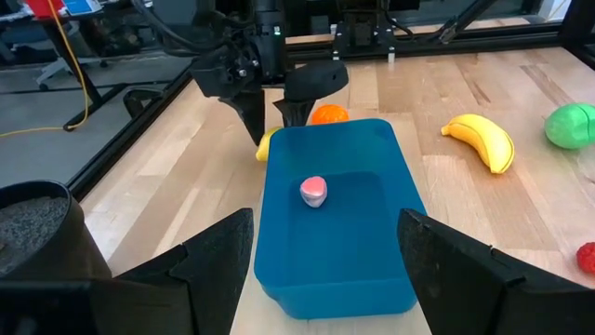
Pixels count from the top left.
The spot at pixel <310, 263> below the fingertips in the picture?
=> Yes
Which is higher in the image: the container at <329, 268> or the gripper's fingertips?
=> The gripper's fingertips
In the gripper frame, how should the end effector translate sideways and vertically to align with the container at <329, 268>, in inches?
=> Right 0.6 in, down 4.6 in
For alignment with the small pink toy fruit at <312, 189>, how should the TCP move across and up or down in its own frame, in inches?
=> Right 0.1 in, down 2.7 in
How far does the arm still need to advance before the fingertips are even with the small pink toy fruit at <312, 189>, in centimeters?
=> Approx. 18.9 cm
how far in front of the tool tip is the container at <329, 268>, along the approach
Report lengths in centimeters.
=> Approx. 12.5 cm
